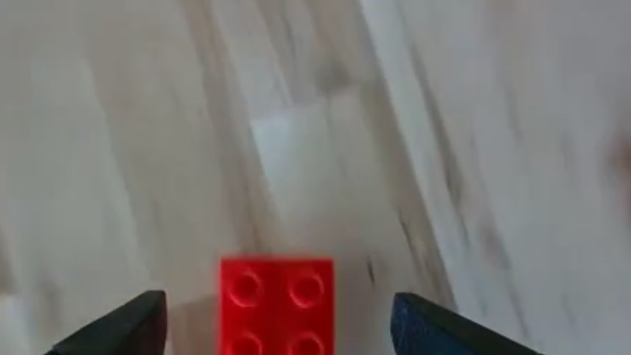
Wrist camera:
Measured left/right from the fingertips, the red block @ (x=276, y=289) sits 0.2 cm left.
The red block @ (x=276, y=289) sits 12.4 cm from the camera.
